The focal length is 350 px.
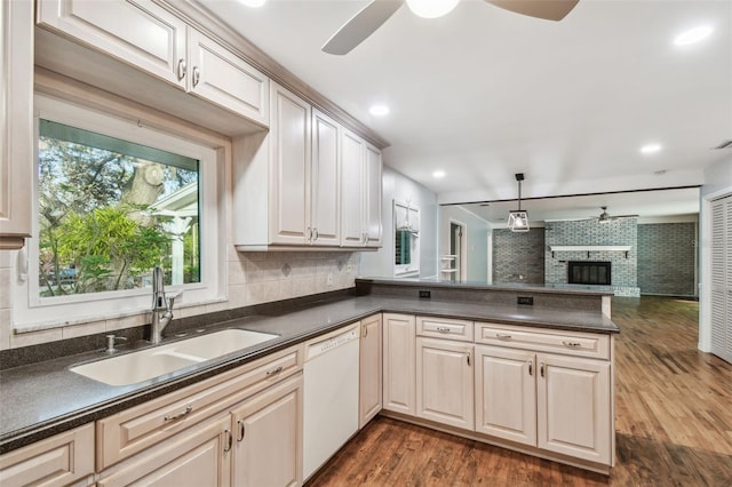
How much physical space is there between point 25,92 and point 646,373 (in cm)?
531

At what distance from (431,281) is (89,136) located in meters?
2.64

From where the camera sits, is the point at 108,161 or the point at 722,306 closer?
the point at 108,161

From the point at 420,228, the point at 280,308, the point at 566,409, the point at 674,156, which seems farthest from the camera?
the point at 420,228

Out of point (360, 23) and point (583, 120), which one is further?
point (583, 120)

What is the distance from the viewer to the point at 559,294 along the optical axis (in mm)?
2668

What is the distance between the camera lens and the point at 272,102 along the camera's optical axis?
209 centimetres

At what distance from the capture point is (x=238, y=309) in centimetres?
226

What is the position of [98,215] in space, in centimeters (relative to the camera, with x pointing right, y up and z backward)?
(-131, 14, -170)

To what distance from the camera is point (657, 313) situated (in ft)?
24.3

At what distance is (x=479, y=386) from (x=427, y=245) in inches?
127

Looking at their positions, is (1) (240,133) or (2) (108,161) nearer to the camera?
(2) (108,161)

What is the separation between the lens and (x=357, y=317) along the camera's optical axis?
2383 millimetres

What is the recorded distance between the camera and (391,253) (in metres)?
4.31

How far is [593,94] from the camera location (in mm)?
2322

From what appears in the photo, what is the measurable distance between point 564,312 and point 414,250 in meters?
2.59

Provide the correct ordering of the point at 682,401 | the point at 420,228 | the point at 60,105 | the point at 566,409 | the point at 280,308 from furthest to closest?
1. the point at 420,228
2. the point at 682,401
3. the point at 280,308
4. the point at 566,409
5. the point at 60,105

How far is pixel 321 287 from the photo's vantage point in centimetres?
305

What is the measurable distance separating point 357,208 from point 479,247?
8.24m

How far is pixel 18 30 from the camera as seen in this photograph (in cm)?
103

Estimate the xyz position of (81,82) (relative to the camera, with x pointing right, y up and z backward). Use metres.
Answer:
(-1.25, 0.71, -1.53)

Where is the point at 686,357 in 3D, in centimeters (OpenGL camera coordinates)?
(402, -143, -435)

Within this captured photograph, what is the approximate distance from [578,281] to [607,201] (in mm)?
3949
